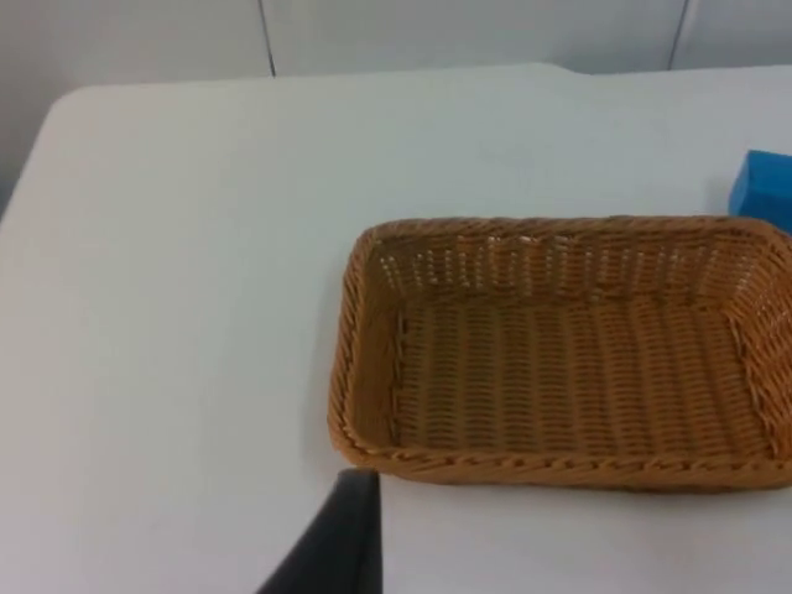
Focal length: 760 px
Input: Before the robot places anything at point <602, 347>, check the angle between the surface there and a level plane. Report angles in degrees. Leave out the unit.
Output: 1
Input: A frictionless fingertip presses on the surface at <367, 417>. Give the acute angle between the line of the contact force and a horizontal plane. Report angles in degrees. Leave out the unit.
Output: 19
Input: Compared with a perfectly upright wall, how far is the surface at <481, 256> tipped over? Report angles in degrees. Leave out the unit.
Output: 19
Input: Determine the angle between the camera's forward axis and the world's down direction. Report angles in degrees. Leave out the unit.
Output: 41
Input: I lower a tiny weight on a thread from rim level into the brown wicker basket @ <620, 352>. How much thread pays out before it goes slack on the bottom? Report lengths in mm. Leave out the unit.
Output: 54
